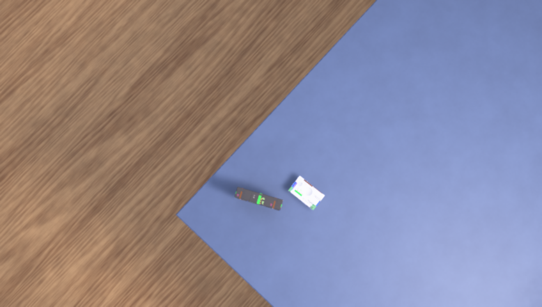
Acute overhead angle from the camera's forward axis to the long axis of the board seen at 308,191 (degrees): 51 deg
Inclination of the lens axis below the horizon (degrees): 82 deg
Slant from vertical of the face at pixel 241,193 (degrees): 90 deg
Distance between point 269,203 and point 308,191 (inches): 4 inches
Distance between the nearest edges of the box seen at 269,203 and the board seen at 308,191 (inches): 1 inch
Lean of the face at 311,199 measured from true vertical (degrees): 90 deg
